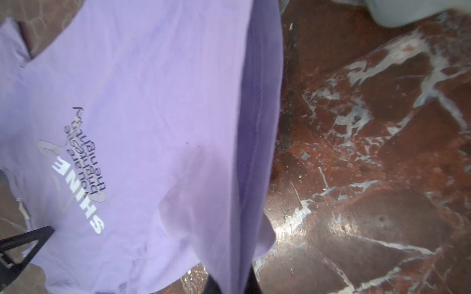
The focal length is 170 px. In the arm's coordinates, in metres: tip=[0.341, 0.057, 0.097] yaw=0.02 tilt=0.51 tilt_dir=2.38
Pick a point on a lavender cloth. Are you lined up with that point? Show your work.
Lavender cloth: at (138, 128)
Going straight down, the gripper lands at: (258, 188)
Gap right in the image ≈ -0.153 m
Gap up in the image ≈ 0.059 m
Image right, in the arm's axes = (cos(yaw), sin(yaw)) = (cos(0.02), sin(0.02)) = (1.000, 0.020)
Image up, in the arm's axes = (-sin(yaw), cos(yaw)) = (-0.020, 1.000)
Move = gap right * image right + gap up * image up = -0.153 * (1.000, 0.020) + 0.059 * (-0.020, 1.000) = (-0.154, 0.056) m
Goal = tip + move = (0.341, 0.057) + (-0.154, 0.056) = (0.187, 0.113) m
Distance to move = sqrt((-0.154)^2 + 0.056^2) = 0.164 m
Lined up (within 0.02 m)? 0.164 >= 0.02, so no
